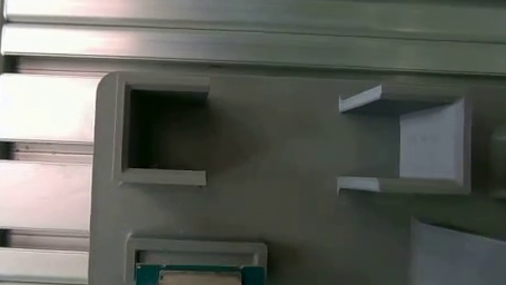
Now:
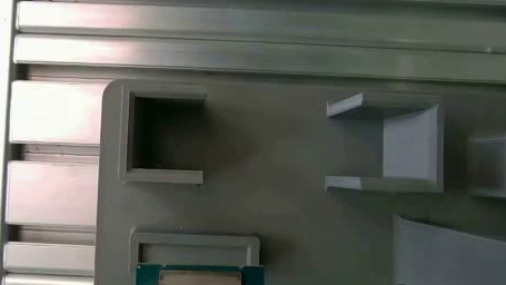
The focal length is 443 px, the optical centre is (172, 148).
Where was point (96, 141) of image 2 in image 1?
[89, 139]
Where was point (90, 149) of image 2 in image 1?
[83, 148]
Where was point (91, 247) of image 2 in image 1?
[84, 253]
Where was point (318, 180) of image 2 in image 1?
[330, 182]
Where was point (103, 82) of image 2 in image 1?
[98, 76]
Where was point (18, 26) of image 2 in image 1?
[6, 14]
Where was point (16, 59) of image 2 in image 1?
[3, 50]
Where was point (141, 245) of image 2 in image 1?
[138, 252]
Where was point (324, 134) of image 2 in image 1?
[335, 131]
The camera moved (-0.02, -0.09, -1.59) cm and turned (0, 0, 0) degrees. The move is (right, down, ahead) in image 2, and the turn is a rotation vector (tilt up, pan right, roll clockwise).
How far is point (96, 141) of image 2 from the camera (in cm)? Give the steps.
In image 1: (89, 139)
Lens distortion: small
Corrected for the turn = (89, 139) rotated by (0, 0, 0) degrees = (89, 139)
Shift in x = 89 - 96 = -7 px, too small to triangulate
Estimated depth ≈ 21.8 cm
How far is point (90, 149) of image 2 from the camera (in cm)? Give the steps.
In image 1: (83, 148)
Lens distortion: small
Corrected for the turn = (83, 148) rotated by (0, 0, 0) degrees = (83, 148)
Shift in x = 83 - 90 = -7 px, too small to triangulate
Estimated depth ≈ 22.0 cm
